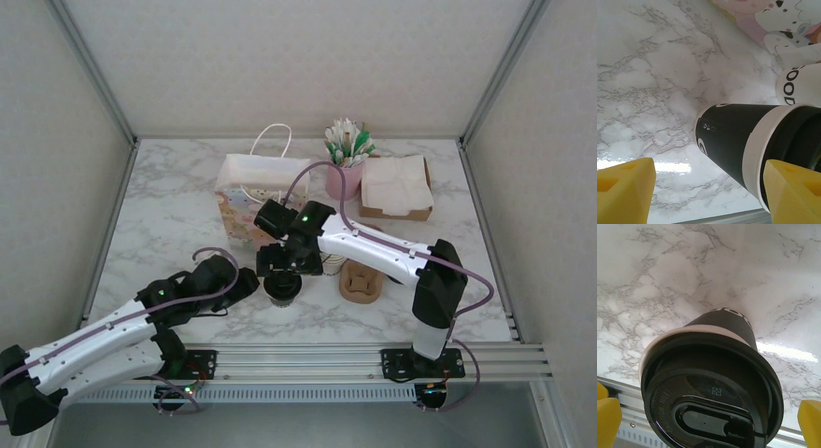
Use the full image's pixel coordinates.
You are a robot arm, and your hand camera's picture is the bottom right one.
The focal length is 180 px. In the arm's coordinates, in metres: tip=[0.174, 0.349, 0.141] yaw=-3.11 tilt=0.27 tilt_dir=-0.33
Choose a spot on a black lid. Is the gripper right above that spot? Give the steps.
Black lid: pixel (713, 396)
Spot straight below the gripper: (713, 396)
Gap right in the picture ≈ 0.000 m
Gap up in the picture ≈ 0.000 m
Picture right, in the arm's axes = (cos(yaw), sin(yaw)) = (cos(-3.11), sin(-3.11)) = (-1.000, -0.032)
Picture up, in the arm's axes = (-sin(yaw), cos(yaw)) = (0.032, -1.000)
Move = gap right × picture right + gap up × picture up = 0.000 × (-1.000, -0.032) + 0.000 × (0.032, -1.000) = (0.000, 0.000) m
New position = tip + move = (0.174, 0.349) + (0.000, 0.000) = (0.174, 0.349) m
Distance to move = √(0.000² + 0.000²) = 0.000 m
Lined up (within 0.02 m)? 0.000 < 0.02, so yes
